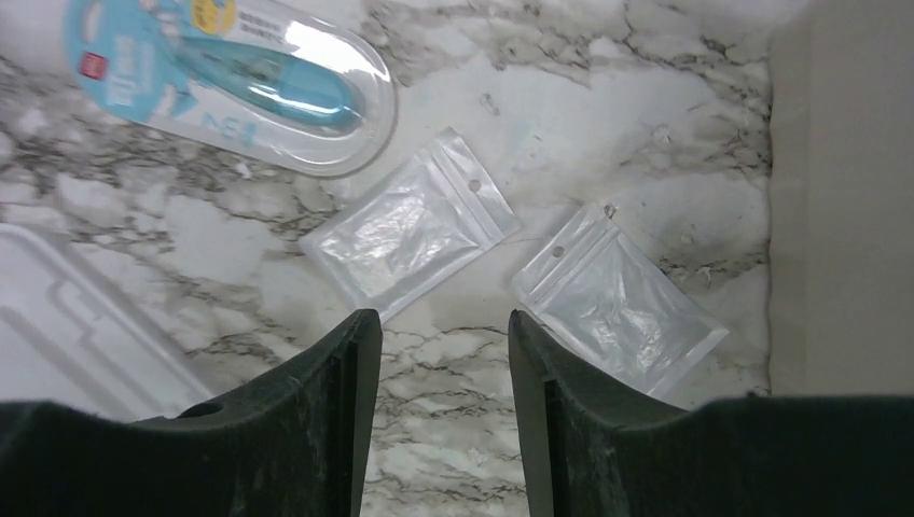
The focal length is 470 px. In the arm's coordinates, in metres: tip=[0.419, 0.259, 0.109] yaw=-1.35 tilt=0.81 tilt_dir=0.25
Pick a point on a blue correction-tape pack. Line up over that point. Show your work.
Blue correction-tape pack: pixel (236, 74)
Spot straight below the gripper: (457, 287)
Offset right in the image ≈ -0.098 m
Offset up in the image ≈ 0.101 m
Image right, in the arm's axes = (cos(yaw), sin(yaw)) = (cos(-1.35), sin(-1.35)) = (0.219, -0.976)
Image up, in the arm's axes = (-sin(yaw), cos(yaw)) = (0.976, 0.219)
Move = offset right × image right + offset up × image up = -0.098 × (0.219, -0.976) + 0.101 × (0.976, 0.219) = (0.077, 0.118) m
Goal = tip + move = (0.419, 0.259) + (0.077, 0.118) = (0.496, 0.377) m
Distance to move = √(0.077² + 0.118²) = 0.141 m
Lined up to begin with (within 0.02 m)? 0.141 ≥ 0.02, so no
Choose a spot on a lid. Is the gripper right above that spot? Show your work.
Lid: pixel (89, 358)
Spot straight below the gripper: (457, 287)
Offset right in the image ≈ -0.189 m
Offset up in the image ≈ -0.033 m
Image right, in the arm's axes = (cos(yaw), sin(yaw)) = (cos(-1.35), sin(-1.35)) = (0.219, -0.976)
Image up, in the arm's axes = (-sin(yaw), cos(yaw)) = (0.976, 0.219)
Move = offset right × image right + offset up × image up = -0.189 × (0.219, -0.976) + (-0.033) × (0.976, 0.219) = (-0.074, 0.177) m
Goal = tip + move = (0.419, 0.259) + (-0.074, 0.177) = (0.345, 0.436) m
Distance to move = √((-0.074)² + 0.177²) = 0.192 m
Lined up (within 0.02 m)? 0.192 ≥ 0.02, so no
